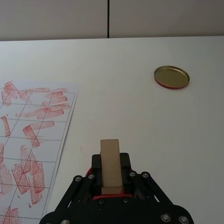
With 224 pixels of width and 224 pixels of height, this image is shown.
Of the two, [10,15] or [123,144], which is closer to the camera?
[123,144]

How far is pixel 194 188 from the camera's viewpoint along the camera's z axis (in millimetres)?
228

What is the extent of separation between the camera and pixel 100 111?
0.30m

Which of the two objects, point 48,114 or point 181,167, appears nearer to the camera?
point 181,167

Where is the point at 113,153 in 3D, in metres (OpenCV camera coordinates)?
(0.001, 0.037, 0.165)

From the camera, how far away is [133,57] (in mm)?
394

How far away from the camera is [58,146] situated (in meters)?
0.26

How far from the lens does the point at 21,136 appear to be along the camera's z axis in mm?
264

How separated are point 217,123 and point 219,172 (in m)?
0.08

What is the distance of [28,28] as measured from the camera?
41.3cm

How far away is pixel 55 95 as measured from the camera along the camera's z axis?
12.47 inches

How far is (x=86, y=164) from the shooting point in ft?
0.79

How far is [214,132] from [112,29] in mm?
314

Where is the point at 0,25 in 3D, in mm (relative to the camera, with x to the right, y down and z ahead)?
(-251, -195, 401)

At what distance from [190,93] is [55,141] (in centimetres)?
24.6

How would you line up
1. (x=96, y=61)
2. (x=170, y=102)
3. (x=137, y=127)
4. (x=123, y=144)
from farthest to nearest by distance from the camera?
(x=96, y=61)
(x=170, y=102)
(x=137, y=127)
(x=123, y=144)

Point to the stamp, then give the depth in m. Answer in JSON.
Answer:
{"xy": [110, 166], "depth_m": 0.159}

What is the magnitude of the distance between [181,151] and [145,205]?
0.553 feet
